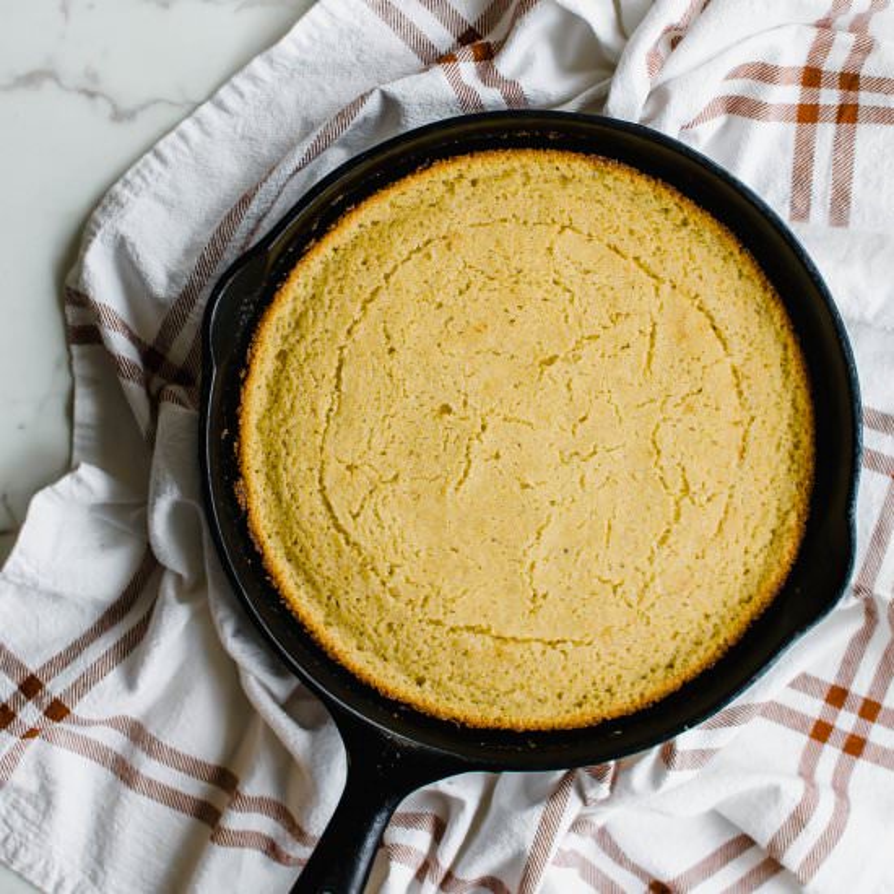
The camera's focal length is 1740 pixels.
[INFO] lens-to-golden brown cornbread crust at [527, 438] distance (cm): 69
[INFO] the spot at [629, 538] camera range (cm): 69
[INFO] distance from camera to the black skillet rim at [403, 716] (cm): 70
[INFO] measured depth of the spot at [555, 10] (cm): 72
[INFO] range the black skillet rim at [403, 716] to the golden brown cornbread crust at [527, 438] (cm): 12
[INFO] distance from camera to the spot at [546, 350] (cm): 69
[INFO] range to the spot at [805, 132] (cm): 73
